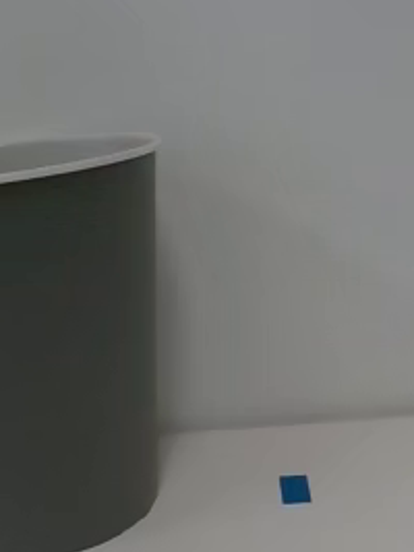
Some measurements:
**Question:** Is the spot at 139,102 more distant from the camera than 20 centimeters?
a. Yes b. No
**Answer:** a

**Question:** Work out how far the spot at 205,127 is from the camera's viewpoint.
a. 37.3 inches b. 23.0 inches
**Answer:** b

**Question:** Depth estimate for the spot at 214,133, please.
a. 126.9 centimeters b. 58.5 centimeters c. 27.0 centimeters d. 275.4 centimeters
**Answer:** b

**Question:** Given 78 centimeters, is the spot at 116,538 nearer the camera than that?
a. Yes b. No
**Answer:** a

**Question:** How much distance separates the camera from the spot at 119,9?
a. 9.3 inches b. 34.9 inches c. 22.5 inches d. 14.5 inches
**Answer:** c

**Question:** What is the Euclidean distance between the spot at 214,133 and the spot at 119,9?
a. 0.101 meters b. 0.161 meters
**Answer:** a

